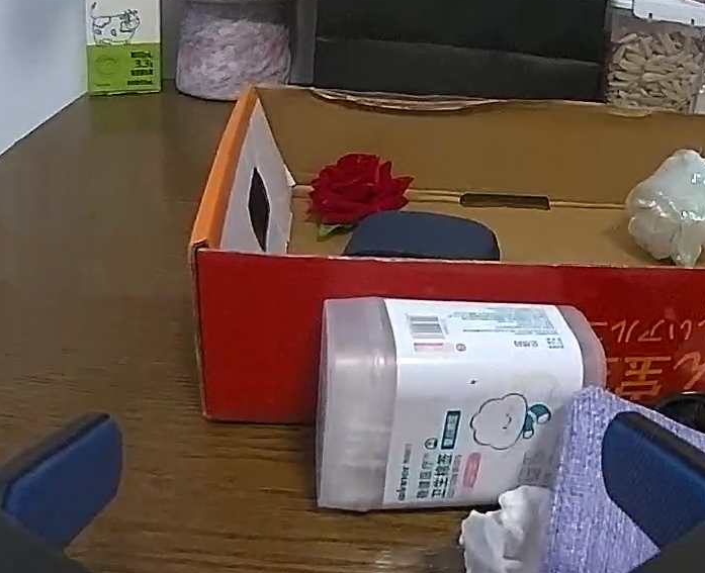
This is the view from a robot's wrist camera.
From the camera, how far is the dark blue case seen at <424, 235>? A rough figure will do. 36 centimeters.
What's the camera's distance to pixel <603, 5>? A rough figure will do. 61 centimeters.
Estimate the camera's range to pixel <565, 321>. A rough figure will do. 23 centimeters.
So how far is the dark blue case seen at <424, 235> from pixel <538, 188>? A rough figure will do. 15 centimeters.
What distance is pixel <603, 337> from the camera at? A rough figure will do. 26 centimeters.
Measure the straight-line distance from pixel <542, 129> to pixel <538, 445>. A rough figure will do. 28 centimeters.
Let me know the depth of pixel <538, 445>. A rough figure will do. 23 centimeters.
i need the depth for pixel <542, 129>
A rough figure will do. 46 centimeters.
